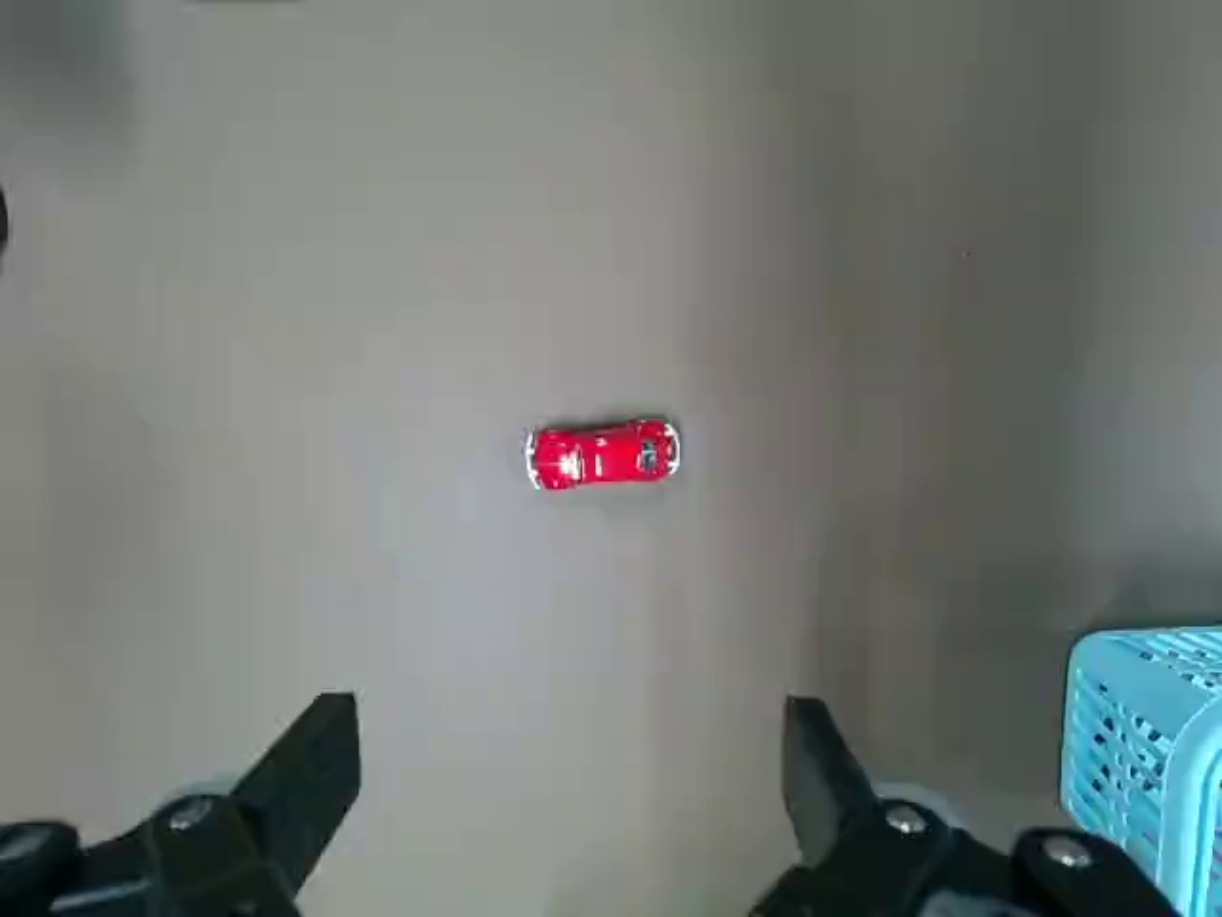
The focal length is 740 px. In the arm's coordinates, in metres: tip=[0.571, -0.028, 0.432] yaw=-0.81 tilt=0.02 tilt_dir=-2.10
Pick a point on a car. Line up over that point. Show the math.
Car: at (602, 457)
Where the gripper would land: (609, 459)
Gap right in the picture ≈ -0.006 m
Gap up in the picture ≈ 0.001 m
Picture right, in the arm's axes = (cos(yaw), sin(yaw)) = (cos(-0.81), sin(-0.81)) = (0.689, -0.724)
Picture up, in the arm's axes = (-sin(yaw), cos(yaw)) = (0.724, 0.689)
Move = gap right × picture right + gap up × picture up = -0.006 × (0.689, -0.724) + 0.001 × (0.724, 0.689) = (-0.003, 0.005) m
Goal = tip + move = (0.571, -0.028) + (-0.003, 0.005) = (0.568, -0.023) m
Distance to move = √((-0.003)² + 0.005²) = 0.006 m
Lined up before the move (within 0.02 m)? 0.006 < 0.02, so yes
